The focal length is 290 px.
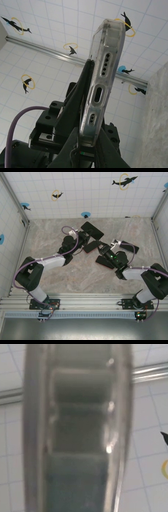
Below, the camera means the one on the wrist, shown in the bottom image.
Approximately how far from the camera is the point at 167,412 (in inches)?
30.28

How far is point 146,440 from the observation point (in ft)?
2.436

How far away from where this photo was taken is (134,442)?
0.741m

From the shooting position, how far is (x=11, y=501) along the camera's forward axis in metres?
0.684

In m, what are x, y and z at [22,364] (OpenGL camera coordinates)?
(-0.145, 0.150, -0.664)

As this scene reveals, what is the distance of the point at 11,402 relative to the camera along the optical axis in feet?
2.472

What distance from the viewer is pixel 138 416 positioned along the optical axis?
76.5cm

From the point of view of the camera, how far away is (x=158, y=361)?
77.6 centimetres

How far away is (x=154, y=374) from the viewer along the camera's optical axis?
78.1 centimetres

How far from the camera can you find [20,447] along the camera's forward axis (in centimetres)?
73.4

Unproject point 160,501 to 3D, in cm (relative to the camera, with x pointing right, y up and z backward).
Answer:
(18.1, -17.3, -69.0)
